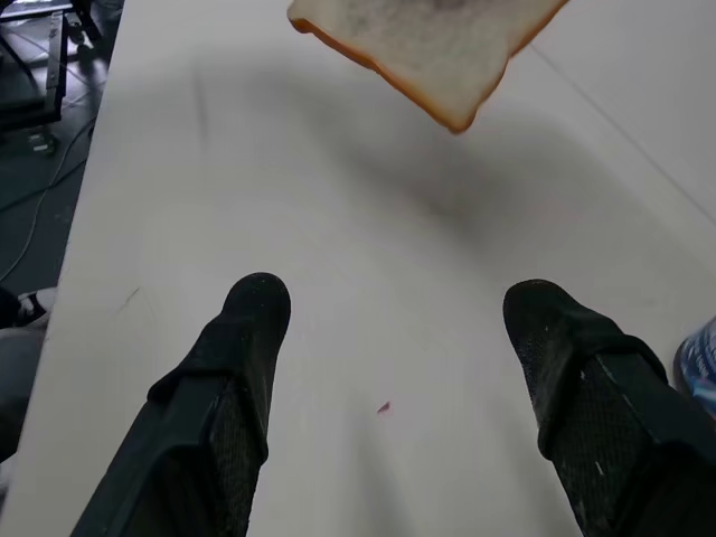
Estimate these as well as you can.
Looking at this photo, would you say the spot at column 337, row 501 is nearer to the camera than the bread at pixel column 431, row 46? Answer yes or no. Yes
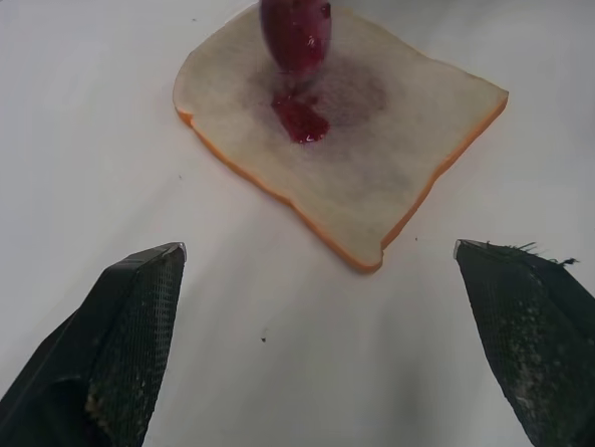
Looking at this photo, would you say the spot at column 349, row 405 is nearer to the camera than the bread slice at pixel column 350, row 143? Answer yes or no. Yes
